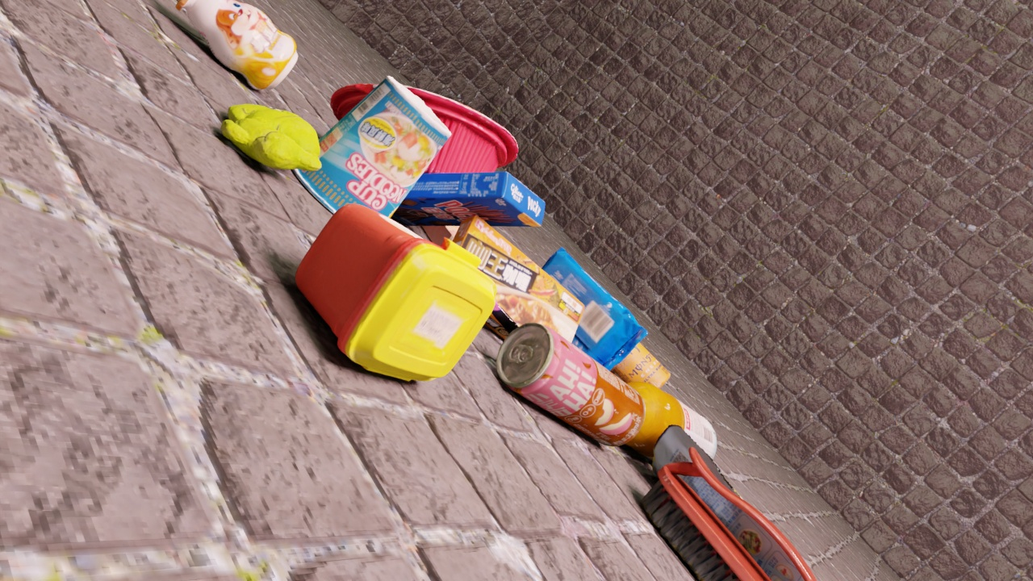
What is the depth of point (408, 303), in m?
0.38
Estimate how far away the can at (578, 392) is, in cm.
62.0
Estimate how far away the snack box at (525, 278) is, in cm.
69.7
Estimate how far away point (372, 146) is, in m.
0.57
